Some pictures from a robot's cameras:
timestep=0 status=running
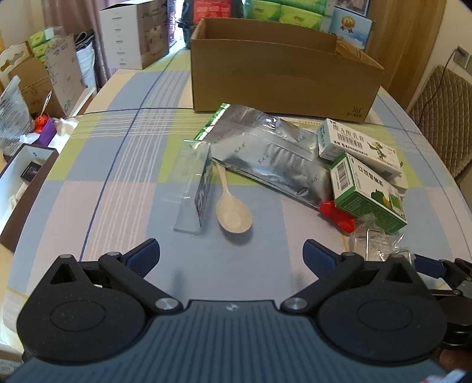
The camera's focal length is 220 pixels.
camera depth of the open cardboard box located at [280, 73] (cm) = 30.0
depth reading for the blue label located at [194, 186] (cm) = 18.7
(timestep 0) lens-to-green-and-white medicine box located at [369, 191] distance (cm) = 19.2
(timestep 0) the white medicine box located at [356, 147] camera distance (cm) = 21.7
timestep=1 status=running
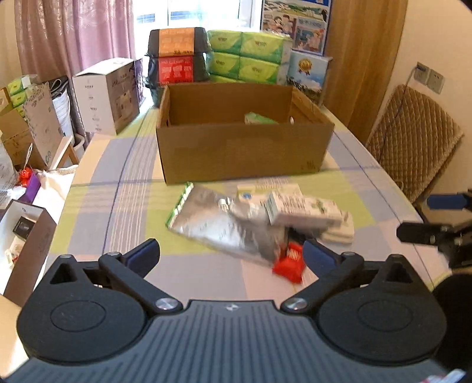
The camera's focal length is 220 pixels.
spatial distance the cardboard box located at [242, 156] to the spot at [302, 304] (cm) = 35.6
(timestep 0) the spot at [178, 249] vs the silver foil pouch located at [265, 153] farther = silver foil pouch located at [265, 153]
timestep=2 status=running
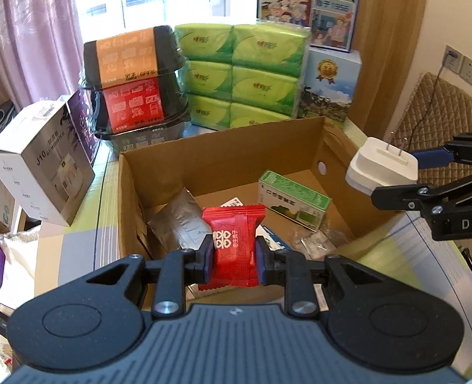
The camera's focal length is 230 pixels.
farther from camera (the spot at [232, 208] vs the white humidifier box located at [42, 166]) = white humidifier box located at [42, 166]
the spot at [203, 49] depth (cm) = 39.6
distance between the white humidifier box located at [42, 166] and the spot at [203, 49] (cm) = 35.9
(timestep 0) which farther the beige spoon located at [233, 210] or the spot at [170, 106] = spot at [170, 106]
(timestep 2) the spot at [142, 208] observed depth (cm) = 37.8
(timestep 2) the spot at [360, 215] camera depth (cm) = 33.9
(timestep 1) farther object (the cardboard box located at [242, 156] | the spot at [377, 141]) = spot at [377, 141]
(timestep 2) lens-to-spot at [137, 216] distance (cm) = 29.0
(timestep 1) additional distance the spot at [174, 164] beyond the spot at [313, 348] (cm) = 34.8
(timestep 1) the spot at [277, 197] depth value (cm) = 30.4
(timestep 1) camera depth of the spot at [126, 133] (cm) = 54.5
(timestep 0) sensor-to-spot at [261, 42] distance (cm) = 25.7
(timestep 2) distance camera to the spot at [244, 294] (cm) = 19.5
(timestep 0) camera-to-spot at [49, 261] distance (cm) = 17.4
